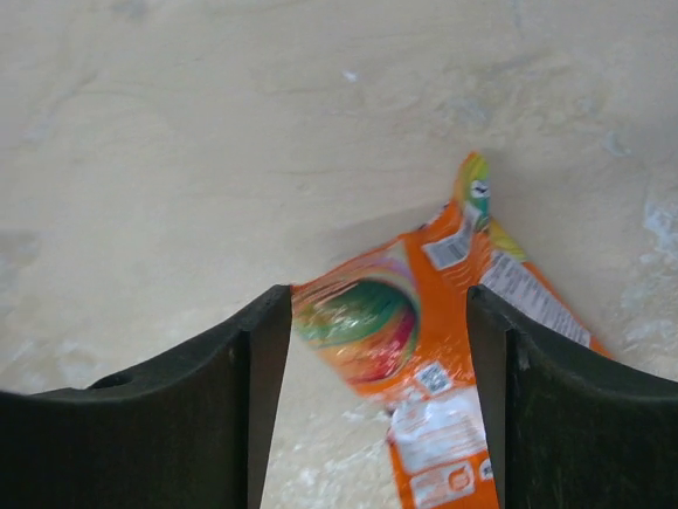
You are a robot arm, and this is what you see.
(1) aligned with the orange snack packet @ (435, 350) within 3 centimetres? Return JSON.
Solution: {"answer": false}
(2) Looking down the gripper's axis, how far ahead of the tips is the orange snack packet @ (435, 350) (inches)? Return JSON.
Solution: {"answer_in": 0.3}
